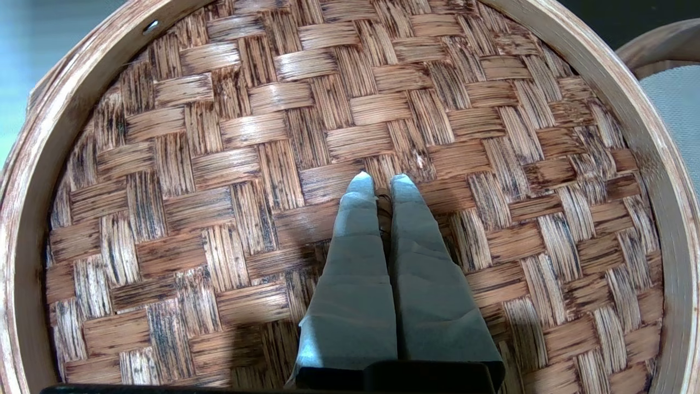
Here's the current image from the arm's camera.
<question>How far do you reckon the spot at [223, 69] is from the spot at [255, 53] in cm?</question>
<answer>1.4</answer>
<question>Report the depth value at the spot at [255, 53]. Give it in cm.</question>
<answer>14.1</answer>
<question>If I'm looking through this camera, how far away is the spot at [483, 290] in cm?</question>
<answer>13.3</answer>
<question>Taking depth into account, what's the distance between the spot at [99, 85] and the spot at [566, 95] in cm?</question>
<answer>18.8</answer>
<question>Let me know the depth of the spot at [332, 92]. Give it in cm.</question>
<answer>14.1</answer>
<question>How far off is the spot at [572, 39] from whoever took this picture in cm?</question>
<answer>14.6</answer>
